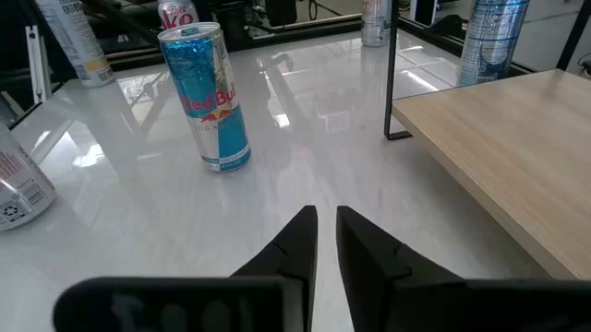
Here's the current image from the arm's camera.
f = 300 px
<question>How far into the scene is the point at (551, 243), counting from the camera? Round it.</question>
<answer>16 centimetres</answer>
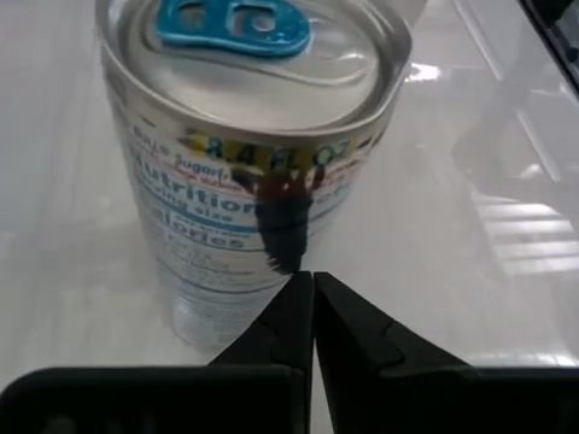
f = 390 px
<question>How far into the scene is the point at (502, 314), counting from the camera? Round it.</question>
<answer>22 centimetres</answer>
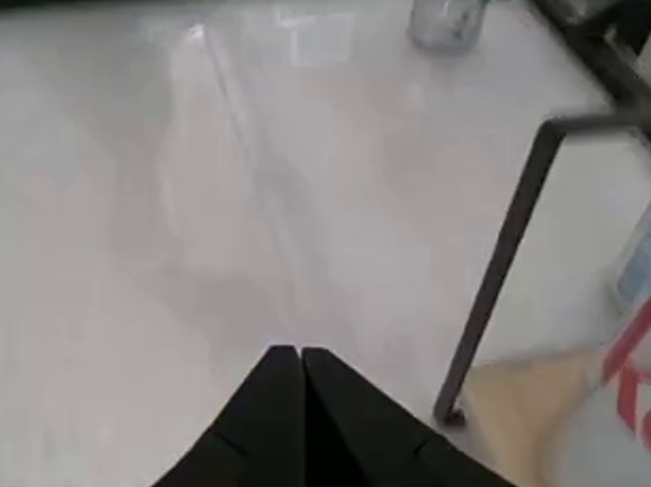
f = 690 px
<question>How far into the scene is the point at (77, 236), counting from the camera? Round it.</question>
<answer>42 centimetres</answer>
